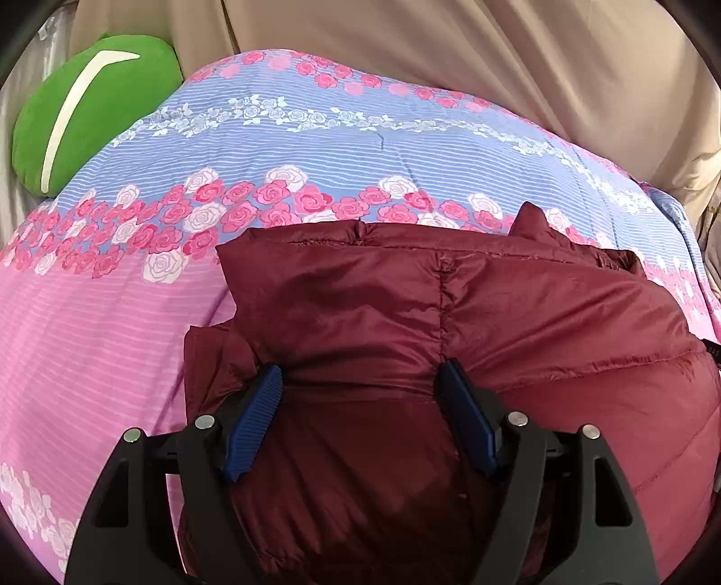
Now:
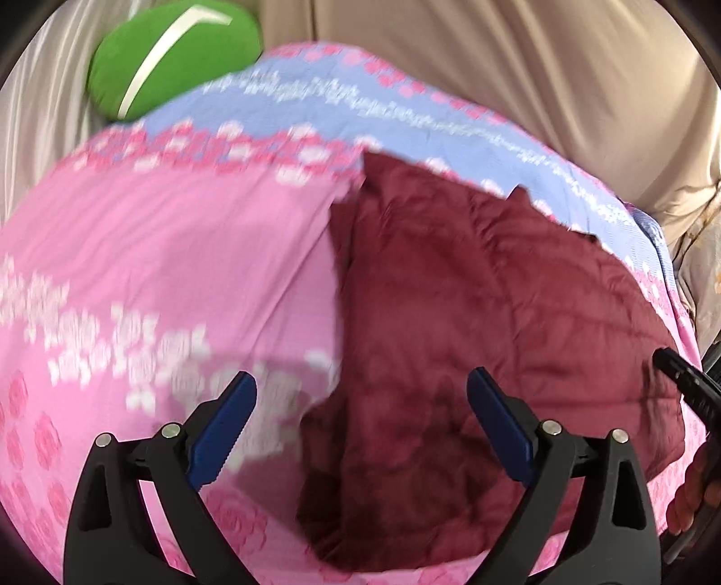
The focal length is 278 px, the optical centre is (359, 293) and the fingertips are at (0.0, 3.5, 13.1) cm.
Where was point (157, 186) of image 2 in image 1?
[46, 298]
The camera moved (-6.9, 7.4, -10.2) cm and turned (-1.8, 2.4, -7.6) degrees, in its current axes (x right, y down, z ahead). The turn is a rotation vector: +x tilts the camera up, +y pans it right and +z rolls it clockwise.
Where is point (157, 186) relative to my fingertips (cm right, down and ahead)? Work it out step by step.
Match in image 1: (46, 298)
Lens distortion: too large to triangulate
Estimated depth: about 21.0 cm
Right of the camera: about -20.5 cm
Down from the camera: about -10.9 cm
From the fingertips = (right, down, depth) - fingertips = (-20.5, -10.9, 21.0) - (0.0, 3.5, 13.1) = (-20.5, -14.4, 7.9) cm
Between the fingers? no
